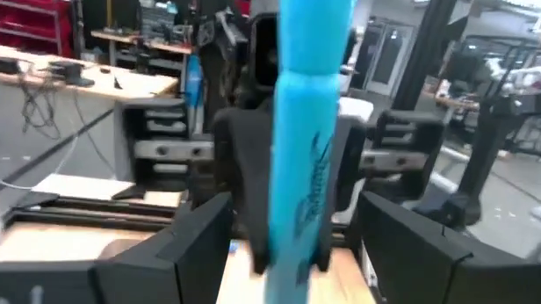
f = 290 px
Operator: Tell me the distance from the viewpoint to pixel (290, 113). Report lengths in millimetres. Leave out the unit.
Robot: 70
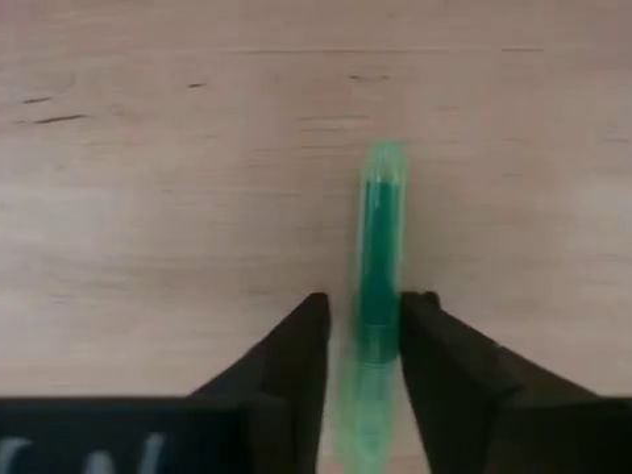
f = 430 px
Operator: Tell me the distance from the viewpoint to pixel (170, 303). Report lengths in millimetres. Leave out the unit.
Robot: 107
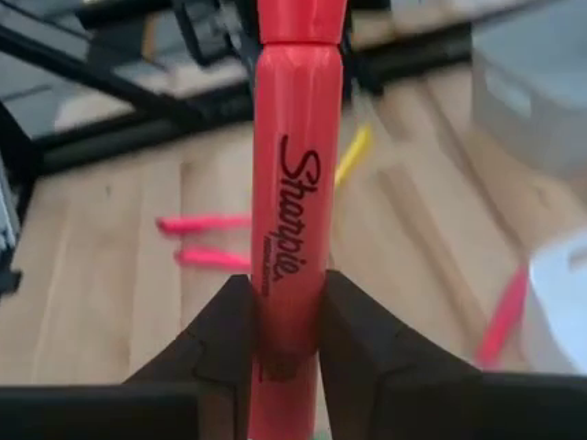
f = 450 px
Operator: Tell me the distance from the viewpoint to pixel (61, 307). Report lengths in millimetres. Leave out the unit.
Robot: 402
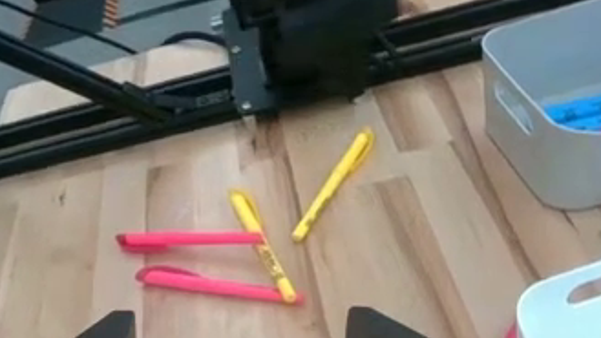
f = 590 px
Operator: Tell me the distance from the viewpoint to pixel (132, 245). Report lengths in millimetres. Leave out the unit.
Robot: 494
